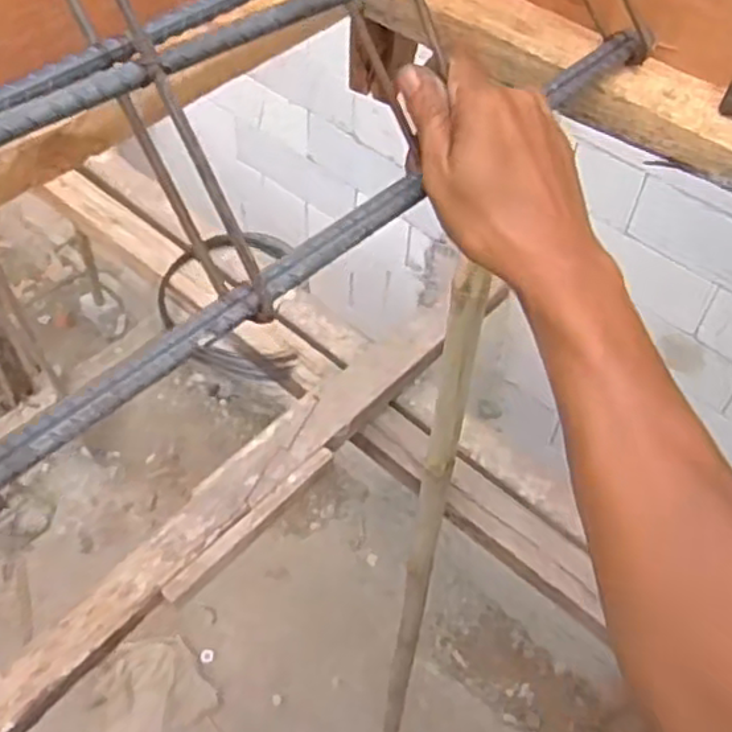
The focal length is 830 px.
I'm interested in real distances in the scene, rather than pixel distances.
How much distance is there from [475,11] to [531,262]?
10.41 inches

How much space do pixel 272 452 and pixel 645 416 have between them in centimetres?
145.3

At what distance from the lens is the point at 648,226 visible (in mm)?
2010

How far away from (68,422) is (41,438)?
0.039ft

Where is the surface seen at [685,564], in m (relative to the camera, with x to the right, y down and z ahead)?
(0.140, 0.086, 0.361)

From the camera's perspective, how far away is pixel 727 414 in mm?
2152

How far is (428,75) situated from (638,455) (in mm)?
220

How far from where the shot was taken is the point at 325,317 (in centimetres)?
213.9

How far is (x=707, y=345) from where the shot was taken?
6.786ft

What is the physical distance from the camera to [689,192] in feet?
6.176

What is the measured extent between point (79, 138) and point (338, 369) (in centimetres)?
151.3

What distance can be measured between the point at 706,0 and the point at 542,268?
25.2 centimetres

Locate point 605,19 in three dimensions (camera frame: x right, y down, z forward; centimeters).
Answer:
(17.1, -24.7, 56.5)

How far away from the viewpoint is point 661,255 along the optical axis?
202.5cm

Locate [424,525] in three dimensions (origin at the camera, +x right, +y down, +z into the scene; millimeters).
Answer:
(139, 359, 1921)

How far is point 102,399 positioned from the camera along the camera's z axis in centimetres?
36.9

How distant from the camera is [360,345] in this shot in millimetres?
2022

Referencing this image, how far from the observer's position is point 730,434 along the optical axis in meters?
2.169
